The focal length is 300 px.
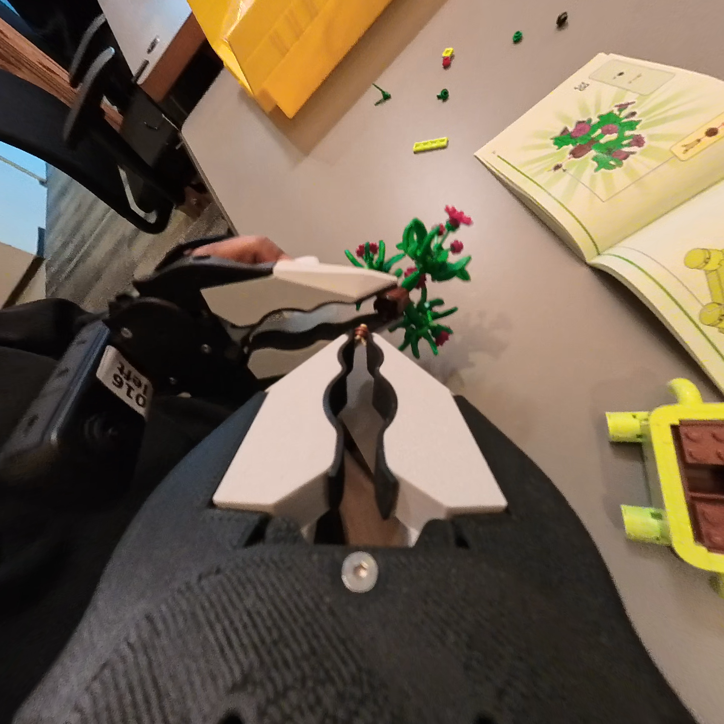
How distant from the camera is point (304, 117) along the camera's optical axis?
38.6 cm

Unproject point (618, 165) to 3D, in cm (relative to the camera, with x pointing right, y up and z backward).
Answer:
(16.0, 12.2, -18.9)

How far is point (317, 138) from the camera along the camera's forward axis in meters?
0.365

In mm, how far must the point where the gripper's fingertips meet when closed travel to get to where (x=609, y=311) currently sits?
159

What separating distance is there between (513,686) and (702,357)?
0.641 ft

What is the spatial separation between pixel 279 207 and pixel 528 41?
27.9 cm

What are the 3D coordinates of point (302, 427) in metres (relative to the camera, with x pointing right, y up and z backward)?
(-0.016, -0.018, -0.082)

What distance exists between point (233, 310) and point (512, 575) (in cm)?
15.9

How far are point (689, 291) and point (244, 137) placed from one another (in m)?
0.534

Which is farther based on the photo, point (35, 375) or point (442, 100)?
point (442, 100)

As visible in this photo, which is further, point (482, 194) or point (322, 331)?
point (482, 194)

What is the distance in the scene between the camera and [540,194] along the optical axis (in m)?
0.210

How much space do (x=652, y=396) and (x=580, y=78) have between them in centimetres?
23.9

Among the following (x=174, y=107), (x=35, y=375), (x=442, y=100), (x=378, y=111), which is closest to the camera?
(x=35, y=375)

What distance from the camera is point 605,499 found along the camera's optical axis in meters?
0.169

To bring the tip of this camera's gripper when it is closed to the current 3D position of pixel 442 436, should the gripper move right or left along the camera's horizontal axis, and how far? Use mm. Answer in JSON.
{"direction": "right", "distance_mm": 21}

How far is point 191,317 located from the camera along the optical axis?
163 mm

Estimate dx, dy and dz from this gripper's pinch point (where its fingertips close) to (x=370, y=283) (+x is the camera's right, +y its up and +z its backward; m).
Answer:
(0.004, 0.026, -0.004)

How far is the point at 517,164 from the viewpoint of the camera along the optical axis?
0.230 m

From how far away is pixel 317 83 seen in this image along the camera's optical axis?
1.251ft

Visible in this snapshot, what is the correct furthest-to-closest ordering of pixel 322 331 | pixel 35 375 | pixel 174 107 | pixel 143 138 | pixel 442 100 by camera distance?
pixel 143 138
pixel 174 107
pixel 442 100
pixel 35 375
pixel 322 331

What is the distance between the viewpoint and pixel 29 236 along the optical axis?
3.098 m

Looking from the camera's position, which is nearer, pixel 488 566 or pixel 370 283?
pixel 488 566

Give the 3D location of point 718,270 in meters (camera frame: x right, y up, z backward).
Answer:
(0.179, 0.046, -0.153)

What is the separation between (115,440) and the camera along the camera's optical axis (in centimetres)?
14.0

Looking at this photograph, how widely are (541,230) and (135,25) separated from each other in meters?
0.945

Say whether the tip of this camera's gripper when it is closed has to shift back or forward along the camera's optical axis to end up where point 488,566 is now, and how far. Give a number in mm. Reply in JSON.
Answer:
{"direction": "back", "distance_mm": 102}
